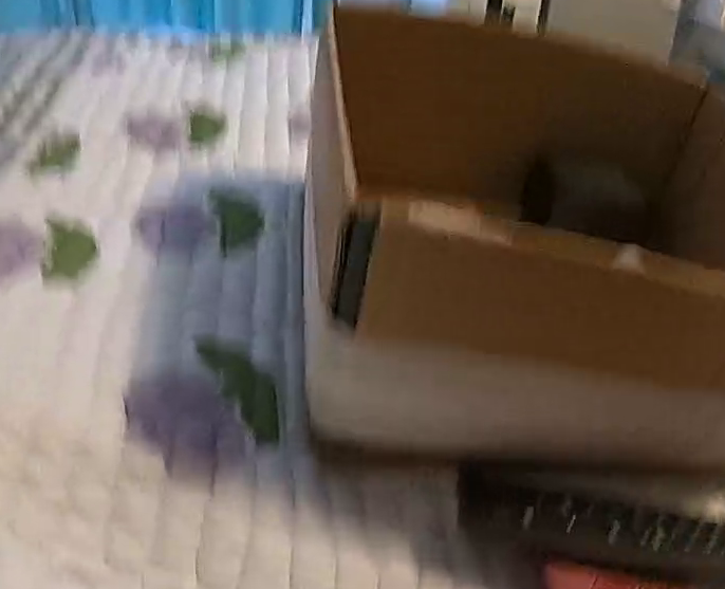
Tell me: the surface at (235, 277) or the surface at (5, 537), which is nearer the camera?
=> The surface at (5, 537), by the look of it.
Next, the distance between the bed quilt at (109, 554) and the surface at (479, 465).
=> It comes to 13.2 cm.
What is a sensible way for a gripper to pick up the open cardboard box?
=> Pinch one of its upright walls near the top edge and lift gently, keeping it level so nothing inside tips out.
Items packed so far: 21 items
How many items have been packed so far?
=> 21 items
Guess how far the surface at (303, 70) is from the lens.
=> The camera is 46.1 cm from the surface at (303, 70).
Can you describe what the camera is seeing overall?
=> An open cardboard box sits on a pale quilted cloth printed with purple flowers and green leaves. A dark object with light markings and something red are partly visible at the lower right, and there is bright blue material in the background. The picture is blurry.
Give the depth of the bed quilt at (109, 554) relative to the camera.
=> Its depth is about 16.7 cm.
